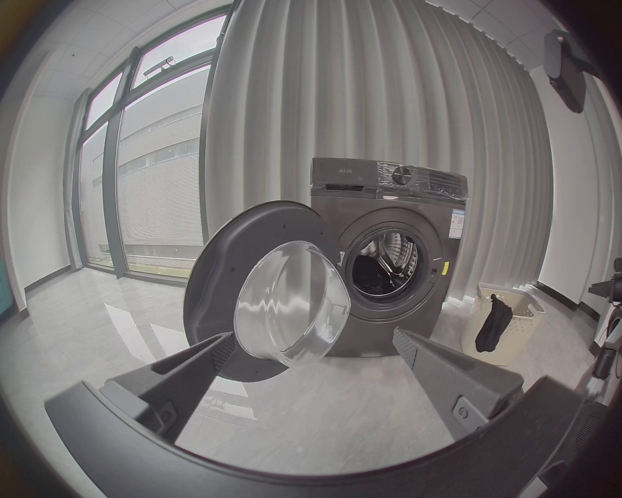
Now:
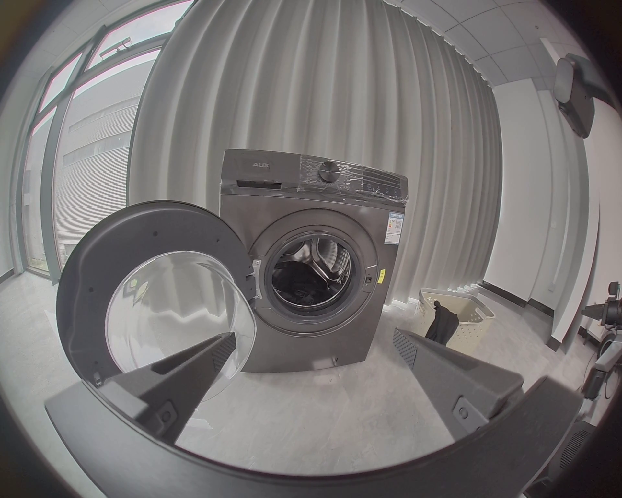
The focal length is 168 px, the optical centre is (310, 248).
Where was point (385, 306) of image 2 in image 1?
[444, 302]
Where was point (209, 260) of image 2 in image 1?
[316, 250]
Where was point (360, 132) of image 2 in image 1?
[415, 132]
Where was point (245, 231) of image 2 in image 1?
[332, 227]
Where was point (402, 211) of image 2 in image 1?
[463, 208]
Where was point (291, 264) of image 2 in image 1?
[358, 258]
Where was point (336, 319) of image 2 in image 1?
[403, 307]
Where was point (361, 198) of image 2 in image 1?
[429, 197]
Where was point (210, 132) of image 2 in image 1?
[280, 140]
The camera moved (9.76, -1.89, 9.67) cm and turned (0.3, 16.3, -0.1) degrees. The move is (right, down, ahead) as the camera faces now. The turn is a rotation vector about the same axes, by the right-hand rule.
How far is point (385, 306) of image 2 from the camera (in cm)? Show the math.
In image 1: (444, 302)
Lens distortion: too large to triangulate
Estimated depth ~ 120.1 cm
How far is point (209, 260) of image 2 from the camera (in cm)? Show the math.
In image 1: (316, 250)
Lens distortion: too large to triangulate
Estimated depth ~ 30.6 cm
